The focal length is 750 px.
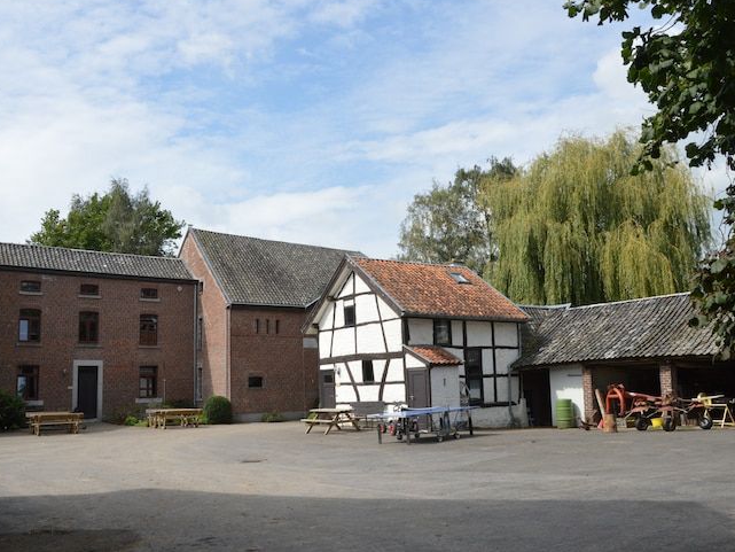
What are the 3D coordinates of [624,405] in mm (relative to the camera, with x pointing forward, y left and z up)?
(23436, -7984, -4030)

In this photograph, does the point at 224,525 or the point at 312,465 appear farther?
the point at 312,465

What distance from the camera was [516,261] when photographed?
31620 millimetres

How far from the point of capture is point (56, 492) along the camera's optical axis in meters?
11.5

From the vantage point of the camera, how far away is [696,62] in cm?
496

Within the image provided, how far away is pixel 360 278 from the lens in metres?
26.7

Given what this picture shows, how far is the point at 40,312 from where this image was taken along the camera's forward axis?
103 ft

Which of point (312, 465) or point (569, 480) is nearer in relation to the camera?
point (569, 480)

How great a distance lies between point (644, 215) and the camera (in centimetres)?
2989

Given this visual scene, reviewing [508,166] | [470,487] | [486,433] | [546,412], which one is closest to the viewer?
[470,487]

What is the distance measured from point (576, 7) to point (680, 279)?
25.9 m

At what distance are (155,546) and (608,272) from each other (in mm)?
25505

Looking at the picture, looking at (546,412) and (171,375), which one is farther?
(171,375)

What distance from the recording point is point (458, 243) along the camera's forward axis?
4869 centimetres

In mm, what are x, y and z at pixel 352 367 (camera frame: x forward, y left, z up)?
(26982, 542, -3316)

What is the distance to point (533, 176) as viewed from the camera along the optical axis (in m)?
32.9

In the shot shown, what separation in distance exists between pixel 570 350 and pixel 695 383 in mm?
4058

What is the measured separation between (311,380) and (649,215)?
16408 millimetres

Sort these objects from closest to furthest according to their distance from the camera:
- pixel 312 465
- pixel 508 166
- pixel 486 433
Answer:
pixel 312 465 → pixel 486 433 → pixel 508 166

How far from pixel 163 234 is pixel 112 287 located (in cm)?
1976

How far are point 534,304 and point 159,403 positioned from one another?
17.2 meters

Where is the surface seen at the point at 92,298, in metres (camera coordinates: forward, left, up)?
(32.83, 12.22, -1.02)

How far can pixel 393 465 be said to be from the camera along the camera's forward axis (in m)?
14.7
